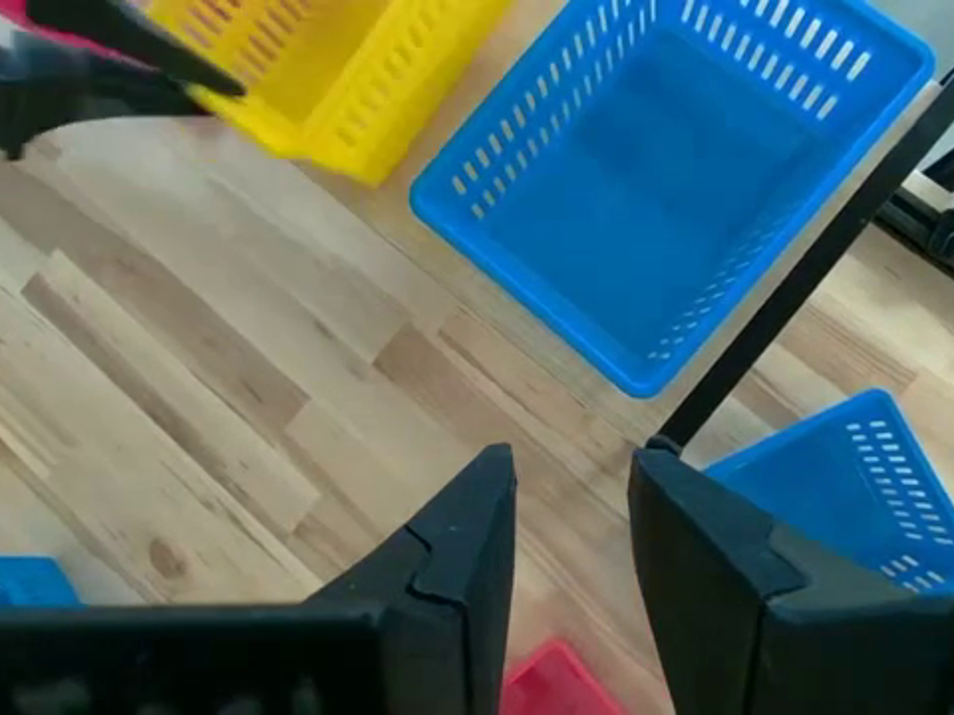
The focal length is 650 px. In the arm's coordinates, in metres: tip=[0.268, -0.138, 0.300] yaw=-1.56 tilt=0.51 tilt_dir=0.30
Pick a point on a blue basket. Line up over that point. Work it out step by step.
Blue basket: at (682, 161)
Spot straight below the gripper: (607, 450)
Error right in the picture ≈ 0.036 m
Error up in the picture ≈ 0.124 m
Picture right, in the arm's axes = (cos(yaw), sin(yaw)) = (cos(-1.56), sin(-1.56)) = (0.011, -1.000)
Picture up, in the arm's axes = (-sin(yaw), cos(yaw)) = (1.000, 0.011)
Move = error right × picture right + error up × picture up = 0.036 × (0.011, -1.000) + 0.124 × (1.000, 0.011) = (0.124, -0.035) m
Goal = tip + move = (0.268, -0.138) + (0.124, -0.035) = (0.392, -0.173) m
Distance to move = √(0.124² + (-0.035)²) = 0.129 m
Already lined up (within 0.02 m)? 0.129 ≥ 0.02, so no
